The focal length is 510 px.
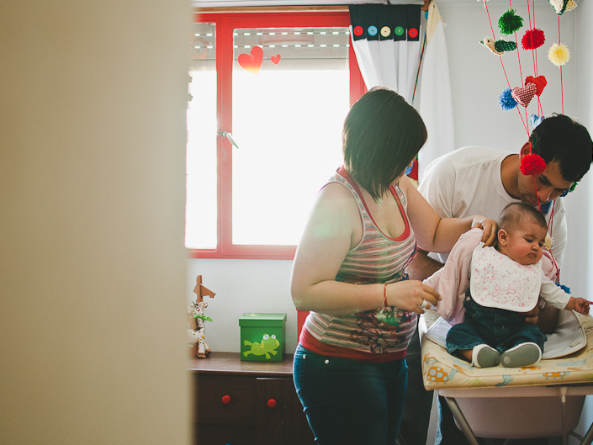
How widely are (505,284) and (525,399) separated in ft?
1.16

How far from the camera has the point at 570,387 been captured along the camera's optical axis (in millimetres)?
1383

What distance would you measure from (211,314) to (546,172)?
6.44 feet

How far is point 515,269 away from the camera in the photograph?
165 centimetres

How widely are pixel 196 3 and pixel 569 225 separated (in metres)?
2.72

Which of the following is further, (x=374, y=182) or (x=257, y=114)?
(x=257, y=114)

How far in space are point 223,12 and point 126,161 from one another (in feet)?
9.58

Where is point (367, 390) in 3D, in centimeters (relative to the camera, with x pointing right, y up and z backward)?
(17, -39, -119)

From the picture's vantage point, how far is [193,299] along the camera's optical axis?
9.14 ft

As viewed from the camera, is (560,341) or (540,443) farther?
(540,443)

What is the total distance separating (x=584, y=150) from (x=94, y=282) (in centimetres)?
162

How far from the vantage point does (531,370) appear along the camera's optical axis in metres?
1.36

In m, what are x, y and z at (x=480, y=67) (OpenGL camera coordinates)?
(0.99, 0.83, -2.73)

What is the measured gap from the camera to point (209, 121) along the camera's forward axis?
292 cm

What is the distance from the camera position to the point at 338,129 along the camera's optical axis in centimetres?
286

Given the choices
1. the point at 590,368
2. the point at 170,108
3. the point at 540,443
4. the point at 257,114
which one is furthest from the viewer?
the point at 257,114

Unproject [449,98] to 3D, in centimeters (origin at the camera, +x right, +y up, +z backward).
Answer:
(81, 66, -269)

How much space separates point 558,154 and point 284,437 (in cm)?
170

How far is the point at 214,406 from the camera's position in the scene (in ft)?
7.98

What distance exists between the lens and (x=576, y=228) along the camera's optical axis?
2.48 meters

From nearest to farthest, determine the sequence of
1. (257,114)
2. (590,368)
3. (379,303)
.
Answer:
(379,303) < (590,368) < (257,114)

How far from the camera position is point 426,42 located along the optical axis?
8.82ft

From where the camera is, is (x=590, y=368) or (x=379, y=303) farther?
(x=590, y=368)
